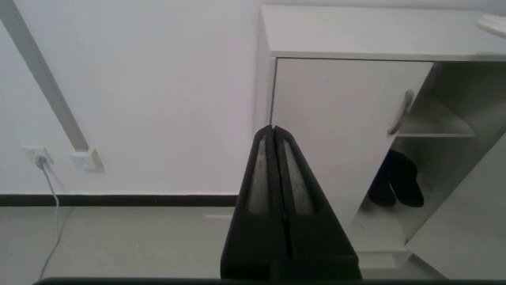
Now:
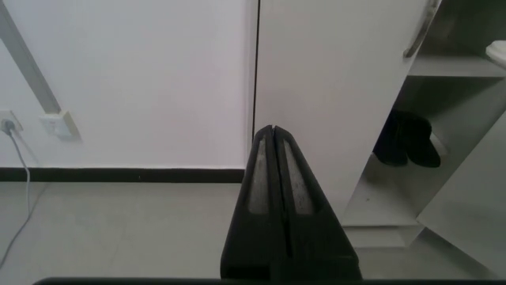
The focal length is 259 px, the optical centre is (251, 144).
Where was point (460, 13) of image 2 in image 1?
[442, 72]
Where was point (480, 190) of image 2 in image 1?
[458, 227]
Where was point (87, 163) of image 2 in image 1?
[109, 190]
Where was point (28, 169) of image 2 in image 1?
[56, 196]
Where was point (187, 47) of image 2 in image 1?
[204, 98]
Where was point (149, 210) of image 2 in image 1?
[166, 234]
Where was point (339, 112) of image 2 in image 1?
[336, 171]
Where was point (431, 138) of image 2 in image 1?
[417, 179]
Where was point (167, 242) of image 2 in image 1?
[183, 264]
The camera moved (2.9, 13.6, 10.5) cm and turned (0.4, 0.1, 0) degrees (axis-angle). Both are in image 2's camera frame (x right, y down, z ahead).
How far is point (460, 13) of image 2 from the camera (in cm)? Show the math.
Match in image 1: (442, 72)
Lens distortion: small
Corrected for the turn = (442, 72) rotated by (-0.4, -0.1, 0) degrees = (441, 74)
Disparity in y = 74 - 13 = 61 px
Pixels from centre = 74 - 144 = -70 px
Depth = (focal length · move down - pixels from centre · move ahead) / disparity = (259 · 13.6 - (-70) · 10.5) / 61 = (3522.4 - (-735)) / 61 = 4257.4 / 61 = 69.8 cm
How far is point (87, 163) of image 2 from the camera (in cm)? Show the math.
Match in image 1: (109, 190)
Lens distortion: small
Corrected for the turn = (109, 190) rotated by (-0.4, -0.1, 0) degrees = (108, 192)
Disparity in y = 192 - 163 = 29 px
Pixels from centre = 192 - 144 = 48 px
Depth = (focal length · move down - pixels from centre · move ahead) / disparity = (259 · 13.6 - 48 · 10.5) / 29 = (3522.4 - 504) / 29 = 3018.4 / 29 = 104.1 cm
